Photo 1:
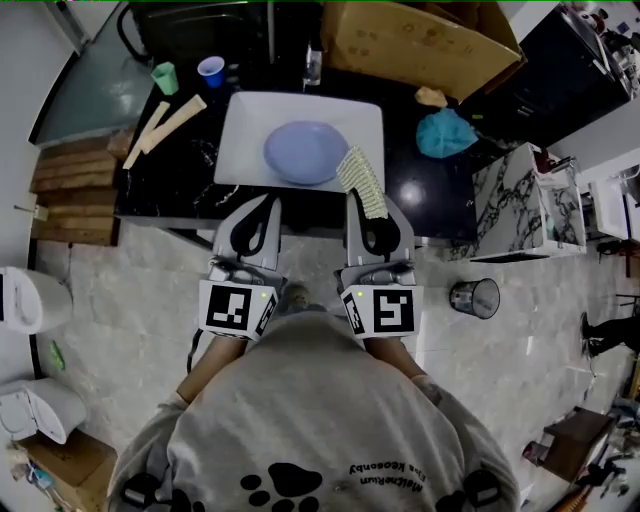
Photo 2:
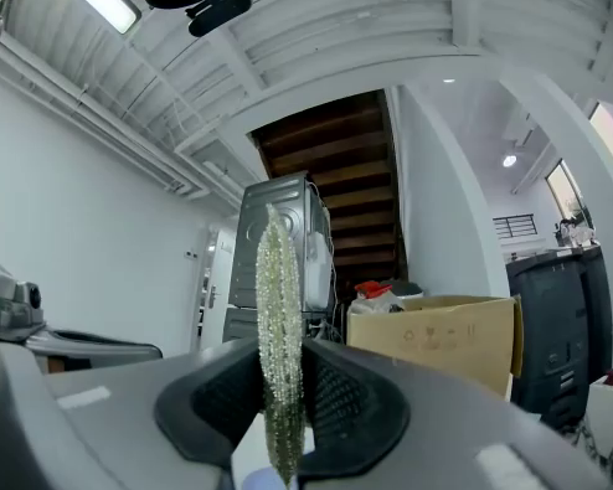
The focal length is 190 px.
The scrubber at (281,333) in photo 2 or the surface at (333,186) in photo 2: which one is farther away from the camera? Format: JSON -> {"value": "surface at (333,186) in photo 2"}
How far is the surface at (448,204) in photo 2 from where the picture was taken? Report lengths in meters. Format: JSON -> {"value_m": 0.92}
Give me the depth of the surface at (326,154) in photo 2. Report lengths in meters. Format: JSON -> {"value_m": 1.66}
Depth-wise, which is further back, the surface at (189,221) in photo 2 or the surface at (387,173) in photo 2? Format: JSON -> {"value": "surface at (189,221) in photo 2"}
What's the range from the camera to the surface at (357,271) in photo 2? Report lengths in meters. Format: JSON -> {"value_m": 2.53}
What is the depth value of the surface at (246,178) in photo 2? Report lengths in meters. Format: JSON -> {"value_m": 2.27}
